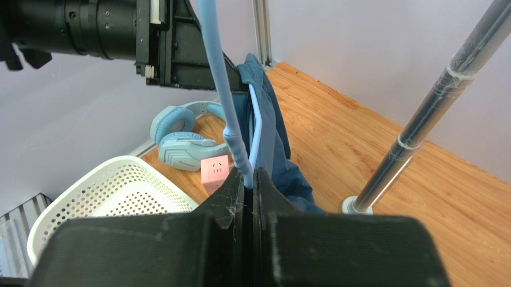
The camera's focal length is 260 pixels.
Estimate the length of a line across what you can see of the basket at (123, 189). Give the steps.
True span ≈ 25.5 cm
Edge pixels: (33, 226), (167, 179)
Span in pixels = √((167 − 33)² + (226 − 179)²) = 142 px
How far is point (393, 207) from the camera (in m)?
0.503
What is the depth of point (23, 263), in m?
0.520
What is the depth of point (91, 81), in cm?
54.9
